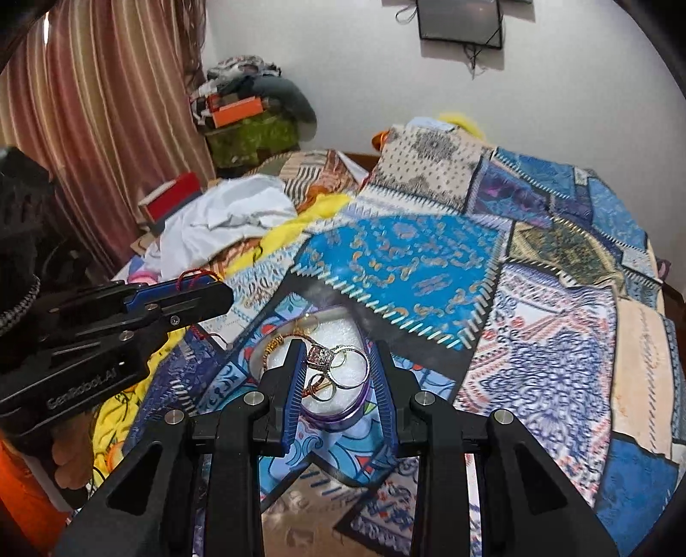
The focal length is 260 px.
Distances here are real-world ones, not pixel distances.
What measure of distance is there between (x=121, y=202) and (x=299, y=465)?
66.38 inches

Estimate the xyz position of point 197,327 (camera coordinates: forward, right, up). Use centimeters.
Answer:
(33.2, -19.0, -6.2)

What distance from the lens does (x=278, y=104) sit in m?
1.25

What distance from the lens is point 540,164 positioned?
518mm

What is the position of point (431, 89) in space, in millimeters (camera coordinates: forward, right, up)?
(1011, 490, 984)

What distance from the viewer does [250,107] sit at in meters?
1.14

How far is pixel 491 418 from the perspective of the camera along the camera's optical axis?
0.213 feet

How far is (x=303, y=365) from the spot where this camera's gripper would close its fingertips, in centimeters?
2.6

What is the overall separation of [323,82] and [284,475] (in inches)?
67.55

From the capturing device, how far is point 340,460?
0.530 feet

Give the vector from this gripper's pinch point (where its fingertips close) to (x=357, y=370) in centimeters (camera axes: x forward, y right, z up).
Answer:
(6.6, 1.6, -3.0)

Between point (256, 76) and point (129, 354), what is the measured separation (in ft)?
5.41

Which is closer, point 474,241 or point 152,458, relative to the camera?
point 152,458

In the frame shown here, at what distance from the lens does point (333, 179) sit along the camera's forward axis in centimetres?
91.1

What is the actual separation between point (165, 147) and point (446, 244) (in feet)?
5.61

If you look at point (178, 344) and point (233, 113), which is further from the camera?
point (233, 113)

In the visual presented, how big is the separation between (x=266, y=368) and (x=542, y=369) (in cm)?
22.1

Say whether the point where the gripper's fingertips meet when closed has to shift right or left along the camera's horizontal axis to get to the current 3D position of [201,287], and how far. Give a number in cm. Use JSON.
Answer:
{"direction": "left", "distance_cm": 6.9}

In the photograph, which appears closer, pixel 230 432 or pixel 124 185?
pixel 230 432

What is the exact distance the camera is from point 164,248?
645mm

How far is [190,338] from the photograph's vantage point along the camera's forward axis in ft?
1.05

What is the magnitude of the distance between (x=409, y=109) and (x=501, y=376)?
4.668 feet

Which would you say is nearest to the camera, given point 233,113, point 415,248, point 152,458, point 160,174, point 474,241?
point 152,458

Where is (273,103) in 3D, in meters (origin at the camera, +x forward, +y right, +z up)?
(1.228, -0.346, 1.027)

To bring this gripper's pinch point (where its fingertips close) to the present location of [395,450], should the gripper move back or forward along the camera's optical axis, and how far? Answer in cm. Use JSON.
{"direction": "back", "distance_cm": 6.3}

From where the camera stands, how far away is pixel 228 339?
29.0 centimetres

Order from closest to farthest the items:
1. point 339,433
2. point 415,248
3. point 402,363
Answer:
point 339,433 → point 402,363 → point 415,248
